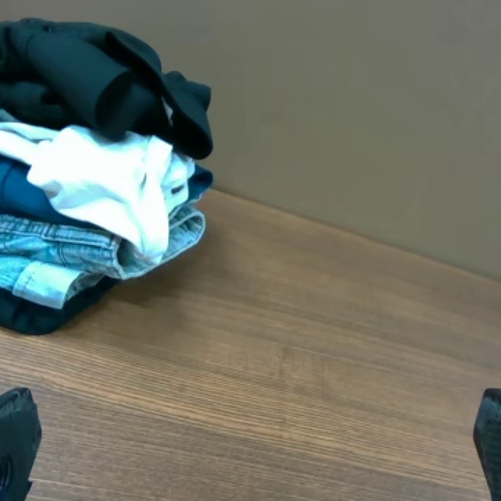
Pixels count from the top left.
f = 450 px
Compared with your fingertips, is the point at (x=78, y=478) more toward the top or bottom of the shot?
bottom
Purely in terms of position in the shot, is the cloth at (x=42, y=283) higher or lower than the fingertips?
higher
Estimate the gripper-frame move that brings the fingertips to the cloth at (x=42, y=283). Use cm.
14.6 to the left; 7.9 down; 19.0 forward
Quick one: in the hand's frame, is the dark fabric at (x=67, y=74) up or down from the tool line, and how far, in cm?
4.8 up
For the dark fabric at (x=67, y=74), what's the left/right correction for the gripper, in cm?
12.3 to the left
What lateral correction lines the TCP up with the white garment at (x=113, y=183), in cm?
9.3 to the left
